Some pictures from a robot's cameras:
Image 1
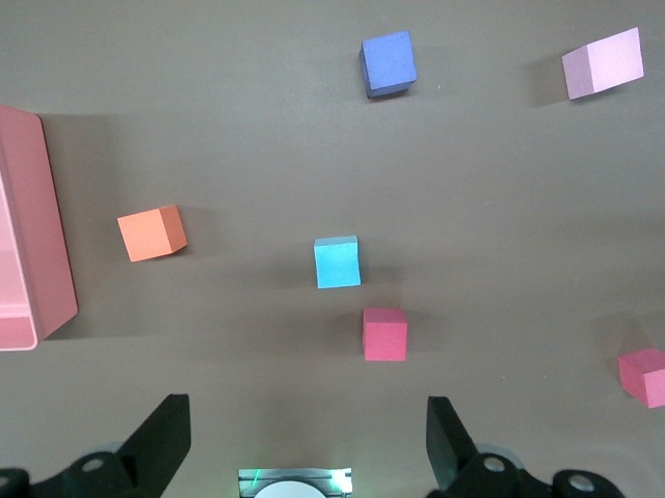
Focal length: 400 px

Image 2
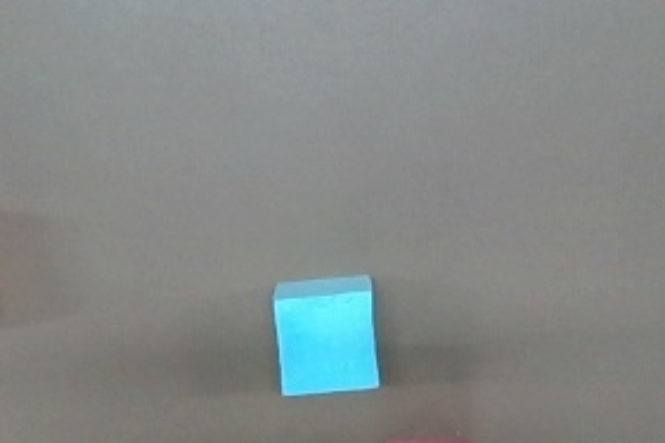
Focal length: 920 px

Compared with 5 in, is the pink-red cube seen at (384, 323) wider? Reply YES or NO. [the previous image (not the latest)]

NO

